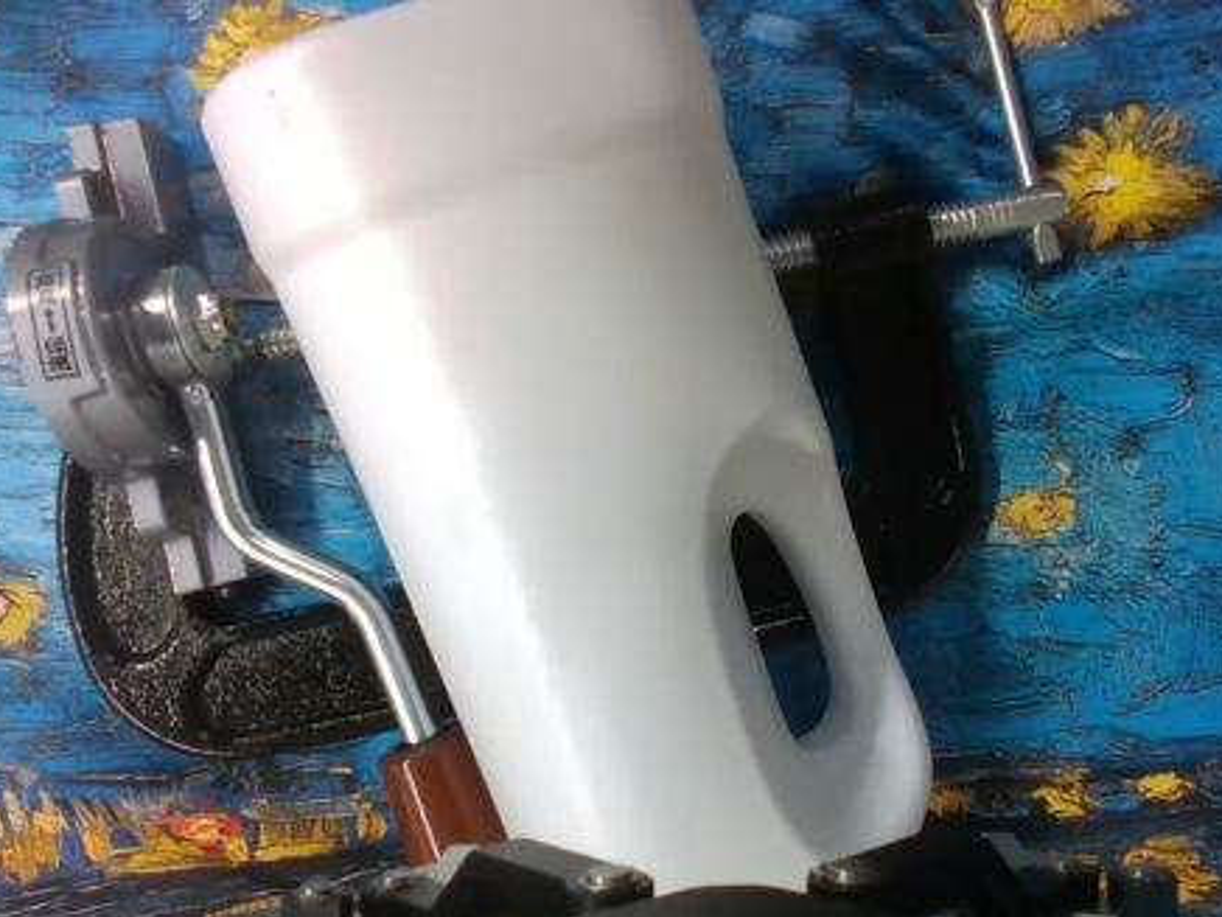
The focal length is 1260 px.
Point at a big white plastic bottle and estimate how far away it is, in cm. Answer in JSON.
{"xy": [475, 158], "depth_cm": 27.9}
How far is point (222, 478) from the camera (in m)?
0.374
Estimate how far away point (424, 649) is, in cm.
40.1
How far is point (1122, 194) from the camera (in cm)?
42.2
